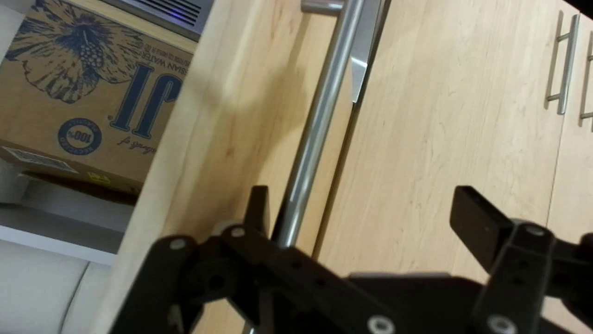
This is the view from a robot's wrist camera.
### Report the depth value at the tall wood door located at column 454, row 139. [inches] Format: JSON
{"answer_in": 22.0}

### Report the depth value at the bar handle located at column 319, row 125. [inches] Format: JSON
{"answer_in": 6.1}

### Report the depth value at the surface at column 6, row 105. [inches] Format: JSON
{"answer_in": 15.5}

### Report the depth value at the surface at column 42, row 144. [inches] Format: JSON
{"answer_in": 15.7}

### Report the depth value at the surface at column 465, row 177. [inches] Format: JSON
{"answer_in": 21.9}

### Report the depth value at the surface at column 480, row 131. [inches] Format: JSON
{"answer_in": 22.7}

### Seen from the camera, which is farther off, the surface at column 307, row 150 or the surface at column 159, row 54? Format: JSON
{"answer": "surface at column 159, row 54"}

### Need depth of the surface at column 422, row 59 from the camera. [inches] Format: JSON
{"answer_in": 21.8}

